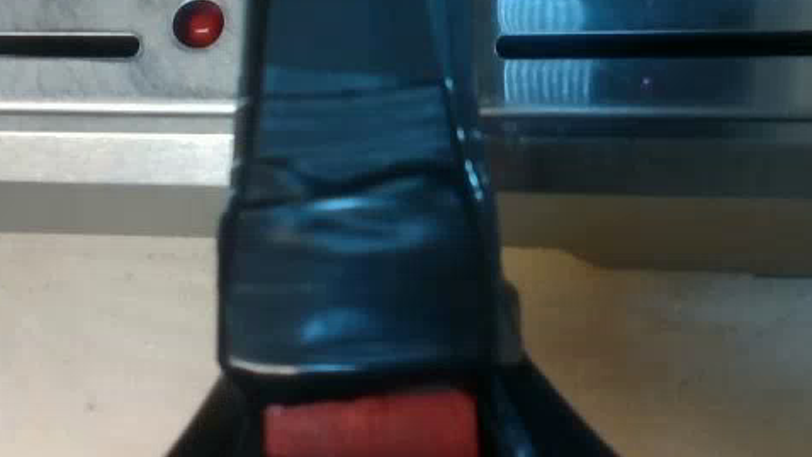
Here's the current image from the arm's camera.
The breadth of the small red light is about 1.1 cm.
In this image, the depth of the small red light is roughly 21.6 cm.
